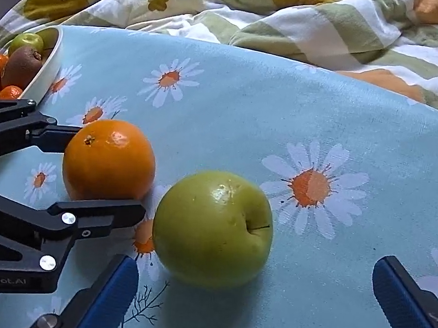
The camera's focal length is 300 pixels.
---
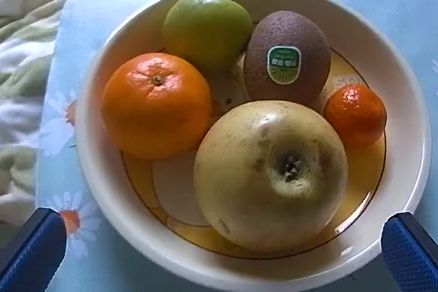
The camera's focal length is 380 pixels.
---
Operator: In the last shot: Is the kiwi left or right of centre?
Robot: Right.
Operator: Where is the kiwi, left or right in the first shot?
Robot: Left.
